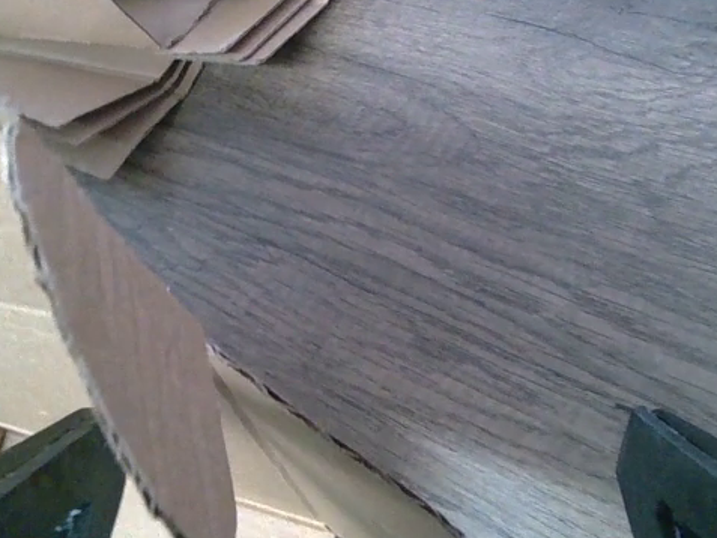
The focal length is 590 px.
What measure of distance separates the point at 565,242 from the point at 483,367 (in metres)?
0.056

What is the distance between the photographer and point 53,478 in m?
0.075

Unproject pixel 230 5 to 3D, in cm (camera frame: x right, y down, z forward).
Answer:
(-6.5, -13.4, 29.0)

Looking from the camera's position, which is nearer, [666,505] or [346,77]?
[666,505]

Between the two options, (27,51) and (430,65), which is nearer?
(430,65)

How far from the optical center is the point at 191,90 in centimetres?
30.6

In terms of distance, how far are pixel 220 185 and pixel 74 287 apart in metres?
0.224

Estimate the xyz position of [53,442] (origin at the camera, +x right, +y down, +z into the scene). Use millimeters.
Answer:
(-41, 23, 80)

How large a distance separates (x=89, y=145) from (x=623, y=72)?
24.9 centimetres

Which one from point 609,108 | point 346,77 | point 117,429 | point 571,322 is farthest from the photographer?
point 346,77

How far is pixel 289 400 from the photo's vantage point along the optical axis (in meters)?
0.230

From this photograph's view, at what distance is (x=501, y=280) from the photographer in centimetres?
22.1

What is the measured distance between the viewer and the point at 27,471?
0.072 m

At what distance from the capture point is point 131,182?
296 millimetres

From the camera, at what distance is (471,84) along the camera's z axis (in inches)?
10.01

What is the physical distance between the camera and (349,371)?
0.744 feet

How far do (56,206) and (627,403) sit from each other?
18.6 cm

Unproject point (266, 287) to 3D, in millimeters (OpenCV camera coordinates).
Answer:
(-39, 8, 251)

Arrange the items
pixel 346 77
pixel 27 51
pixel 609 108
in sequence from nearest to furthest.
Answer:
pixel 609 108
pixel 346 77
pixel 27 51

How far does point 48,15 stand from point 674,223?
304 millimetres

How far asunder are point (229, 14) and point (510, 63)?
14.0 cm

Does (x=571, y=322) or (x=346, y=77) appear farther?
(x=346, y=77)

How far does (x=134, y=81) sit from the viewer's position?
29.5 cm
